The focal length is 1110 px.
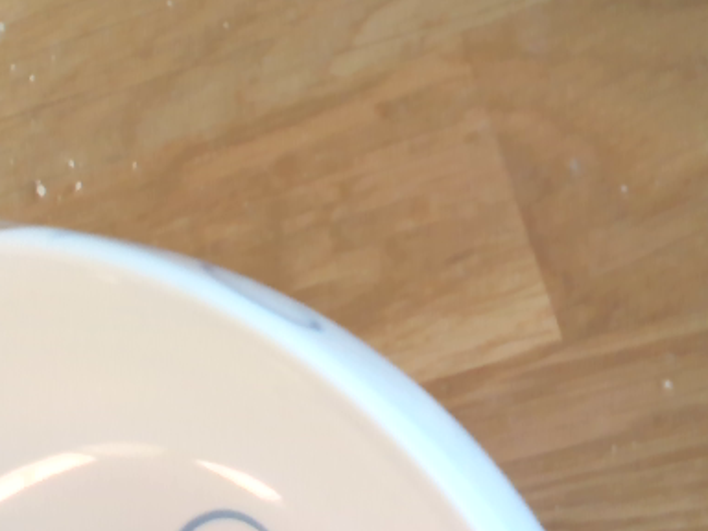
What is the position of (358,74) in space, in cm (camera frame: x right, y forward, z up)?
(0.1, 17.4, 3.0)

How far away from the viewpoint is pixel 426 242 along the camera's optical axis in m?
0.172

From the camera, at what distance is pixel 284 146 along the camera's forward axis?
0.578ft

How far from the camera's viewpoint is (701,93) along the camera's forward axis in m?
0.166

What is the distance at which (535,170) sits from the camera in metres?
0.170

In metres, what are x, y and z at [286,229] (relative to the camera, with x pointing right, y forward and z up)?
(-0.011, 0.176, 0.006)

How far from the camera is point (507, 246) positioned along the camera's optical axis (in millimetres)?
170

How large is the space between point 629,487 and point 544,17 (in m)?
0.071

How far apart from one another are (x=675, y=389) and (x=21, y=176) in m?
0.108

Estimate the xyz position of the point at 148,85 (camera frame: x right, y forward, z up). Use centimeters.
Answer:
(-3.3, 18.0, 2.9)

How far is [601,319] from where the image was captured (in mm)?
168

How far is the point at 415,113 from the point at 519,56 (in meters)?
0.017

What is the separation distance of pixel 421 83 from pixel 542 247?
0.031m

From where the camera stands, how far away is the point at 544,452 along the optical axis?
0.170m

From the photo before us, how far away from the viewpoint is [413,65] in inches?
6.80

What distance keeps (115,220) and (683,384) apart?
0.299 ft

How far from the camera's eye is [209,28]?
17.8 cm

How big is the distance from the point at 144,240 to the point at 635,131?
3.06 inches
